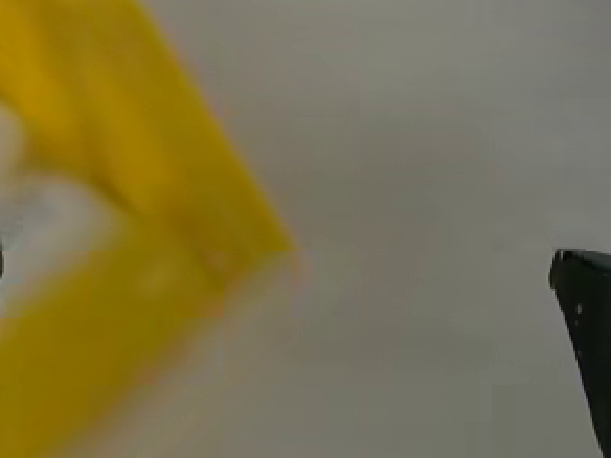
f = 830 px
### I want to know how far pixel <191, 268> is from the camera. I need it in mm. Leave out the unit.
202

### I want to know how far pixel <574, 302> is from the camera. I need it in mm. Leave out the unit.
101

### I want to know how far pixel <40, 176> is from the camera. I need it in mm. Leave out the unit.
223

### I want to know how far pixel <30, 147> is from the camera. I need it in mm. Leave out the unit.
233

